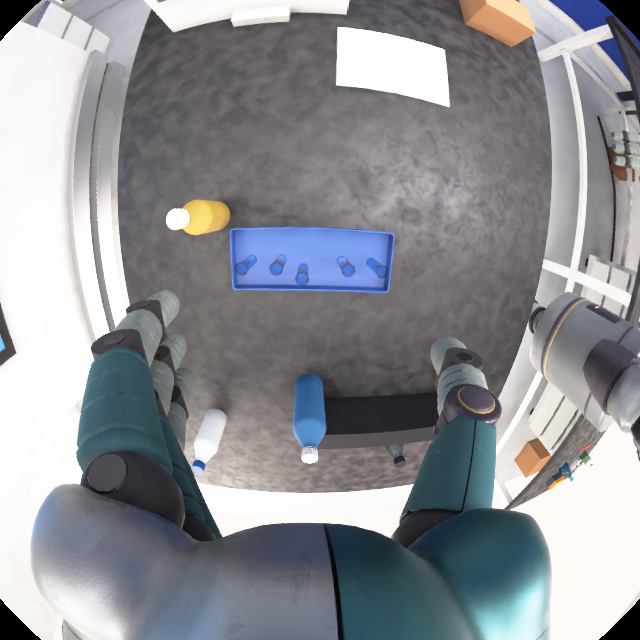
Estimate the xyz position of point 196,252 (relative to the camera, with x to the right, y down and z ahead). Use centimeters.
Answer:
(-29.4, -16.1, 54.7)

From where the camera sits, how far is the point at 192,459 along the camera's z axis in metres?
0.857

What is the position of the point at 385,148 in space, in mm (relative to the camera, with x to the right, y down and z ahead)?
(146, -383, 470)

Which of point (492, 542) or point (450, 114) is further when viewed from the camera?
point (450, 114)

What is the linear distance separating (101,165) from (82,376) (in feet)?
3.613

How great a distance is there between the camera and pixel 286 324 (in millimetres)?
631

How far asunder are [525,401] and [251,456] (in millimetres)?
2047

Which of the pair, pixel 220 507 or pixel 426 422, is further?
pixel 220 507

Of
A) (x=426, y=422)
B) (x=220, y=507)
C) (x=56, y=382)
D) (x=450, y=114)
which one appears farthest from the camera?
(x=220, y=507)

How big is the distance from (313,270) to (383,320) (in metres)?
0.219

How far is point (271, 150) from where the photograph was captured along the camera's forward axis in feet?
1.527

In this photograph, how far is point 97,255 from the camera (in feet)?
3.191

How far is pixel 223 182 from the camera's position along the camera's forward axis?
487mm

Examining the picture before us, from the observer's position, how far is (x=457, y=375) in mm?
145

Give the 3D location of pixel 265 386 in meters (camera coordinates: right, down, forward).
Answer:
(-0.156, 0.191, 0.706)

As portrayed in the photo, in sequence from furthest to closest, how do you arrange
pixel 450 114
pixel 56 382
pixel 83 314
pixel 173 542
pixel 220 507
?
1. pixel 220 507
2. pixel 83 314
3. pixel 56 382
4. pixel 450 114
5. pixel 173 542

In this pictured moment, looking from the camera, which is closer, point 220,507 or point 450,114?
point 450,114

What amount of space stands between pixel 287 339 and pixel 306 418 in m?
0.210

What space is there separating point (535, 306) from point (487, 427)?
1.110m

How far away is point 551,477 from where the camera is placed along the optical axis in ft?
4.005

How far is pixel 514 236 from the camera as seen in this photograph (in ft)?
1.811

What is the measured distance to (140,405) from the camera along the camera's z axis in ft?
0.215

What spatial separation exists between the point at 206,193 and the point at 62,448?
10.102 feet
